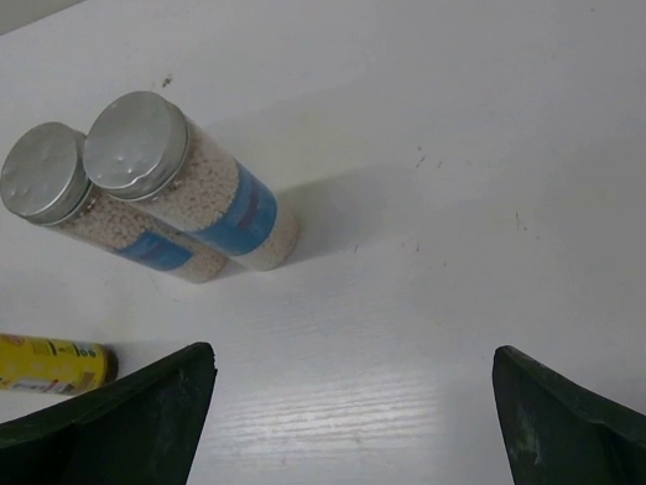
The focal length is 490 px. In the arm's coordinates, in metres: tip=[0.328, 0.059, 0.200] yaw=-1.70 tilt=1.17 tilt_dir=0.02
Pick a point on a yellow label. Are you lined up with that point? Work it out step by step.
Yellow label: pixel (30, 364)
Going straight down, the gripper lands at: (454, 396)
Offset right in the image: about -0.277 m
Offset up in the image: about 0.019 m
Image right, in the arm's axes = (cos(yaw), sin(yaw)) = (cos(-1.70), sin(-1.70)) = (-0.129, -0.992)
Image up, in the arm's axes = (-sin(yaw), cos(yaw)) = (0.992, -0.129)
Move = offset right * image right + offset up * image up = -0.277 * (-0.129, -0.992) + 0.019 * (0.992, -0.129) = (0.055, 0.272) m
New position = tip + move = (0.328, 0.059) + (0.055, 0.272) = (0.383, 0.331) m
Distance to move = sqrt(0.055^2 + 0.272^2) = 0.278 m
Lined up (within 0.02 m)? 0.278 >= 0.02, so no
